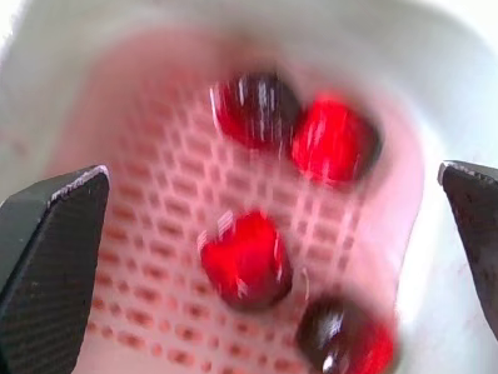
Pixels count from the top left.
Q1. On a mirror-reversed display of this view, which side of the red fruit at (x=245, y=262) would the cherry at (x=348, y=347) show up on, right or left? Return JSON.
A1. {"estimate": "left"}

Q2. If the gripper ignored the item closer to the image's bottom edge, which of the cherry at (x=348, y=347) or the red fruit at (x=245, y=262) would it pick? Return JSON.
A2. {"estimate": "the red fruit"}

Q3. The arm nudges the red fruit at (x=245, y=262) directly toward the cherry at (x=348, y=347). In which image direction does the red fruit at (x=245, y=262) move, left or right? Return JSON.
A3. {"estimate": "right"}

